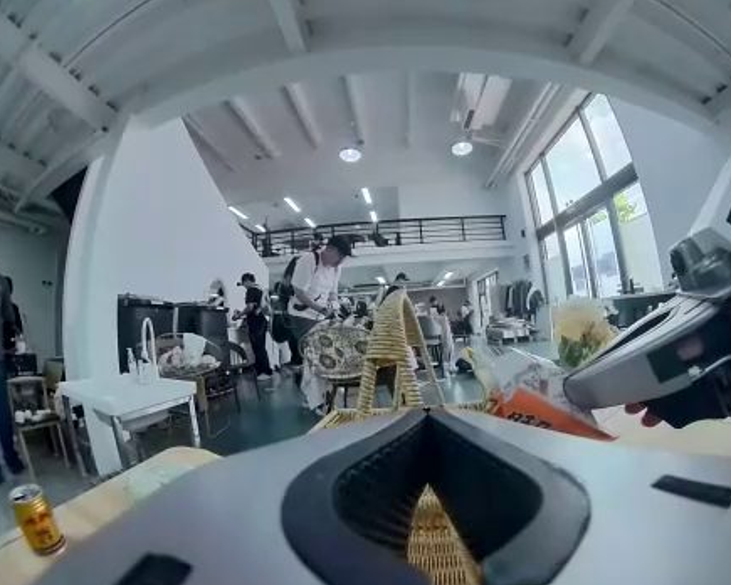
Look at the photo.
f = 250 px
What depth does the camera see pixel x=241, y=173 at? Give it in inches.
267 in
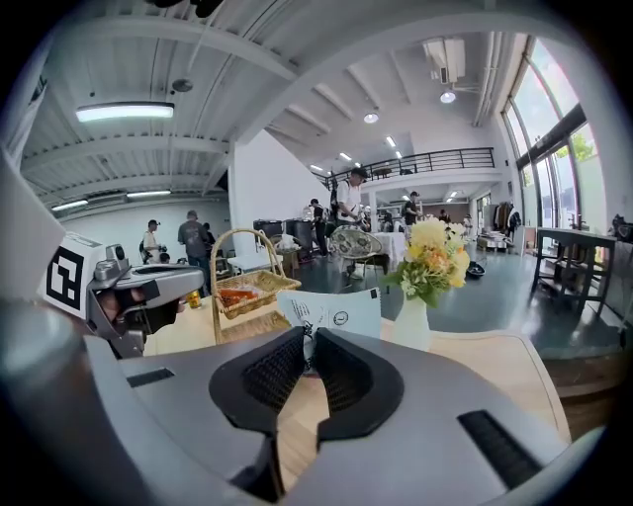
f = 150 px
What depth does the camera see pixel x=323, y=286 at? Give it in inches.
79 in
